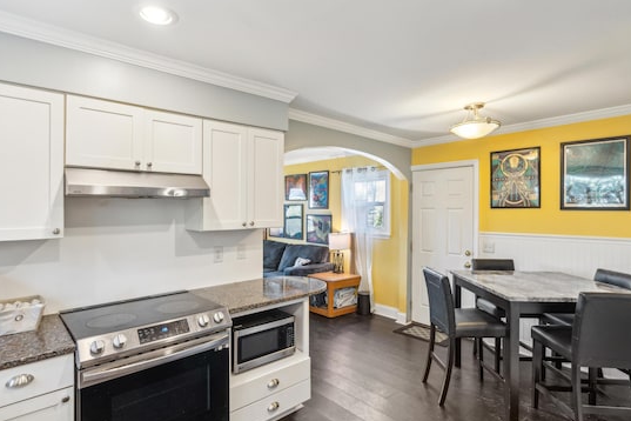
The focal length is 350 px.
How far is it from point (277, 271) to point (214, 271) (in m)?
3.29

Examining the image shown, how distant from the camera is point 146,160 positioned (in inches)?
85.9

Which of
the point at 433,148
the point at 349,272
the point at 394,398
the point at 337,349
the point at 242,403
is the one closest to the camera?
the point at 242,403

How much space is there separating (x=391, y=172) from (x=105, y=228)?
377 cm

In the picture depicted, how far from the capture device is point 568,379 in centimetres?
259

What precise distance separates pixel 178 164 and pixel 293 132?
1338 millimetres

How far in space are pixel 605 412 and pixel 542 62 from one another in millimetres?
2265

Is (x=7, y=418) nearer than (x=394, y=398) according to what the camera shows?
Yes

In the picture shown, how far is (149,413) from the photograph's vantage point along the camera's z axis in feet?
5.77

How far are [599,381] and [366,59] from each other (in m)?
2.93

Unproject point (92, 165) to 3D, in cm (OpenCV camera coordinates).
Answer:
(-130, -26, 198)

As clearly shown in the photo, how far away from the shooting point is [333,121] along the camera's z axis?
3679 mm

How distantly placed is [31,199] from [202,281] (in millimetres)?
1238

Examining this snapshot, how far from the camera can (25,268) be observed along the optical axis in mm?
1950

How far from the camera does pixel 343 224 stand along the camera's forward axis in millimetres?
5585

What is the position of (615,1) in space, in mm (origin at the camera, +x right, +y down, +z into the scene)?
(1386, -967, 1626)

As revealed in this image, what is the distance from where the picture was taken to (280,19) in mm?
1783

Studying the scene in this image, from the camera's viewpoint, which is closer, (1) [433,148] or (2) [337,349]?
(2) [337,349]

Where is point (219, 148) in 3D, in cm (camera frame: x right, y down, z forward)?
(-71, -45, 251)

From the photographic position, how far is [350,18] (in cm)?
177

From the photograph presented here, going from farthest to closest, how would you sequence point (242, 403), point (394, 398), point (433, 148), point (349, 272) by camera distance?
1. point (349, 272)
2. point (433, 148)
3. point (394, 398)
4. point (242, 403)

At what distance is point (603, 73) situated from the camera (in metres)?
2.47

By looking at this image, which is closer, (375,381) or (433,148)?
(375,381)
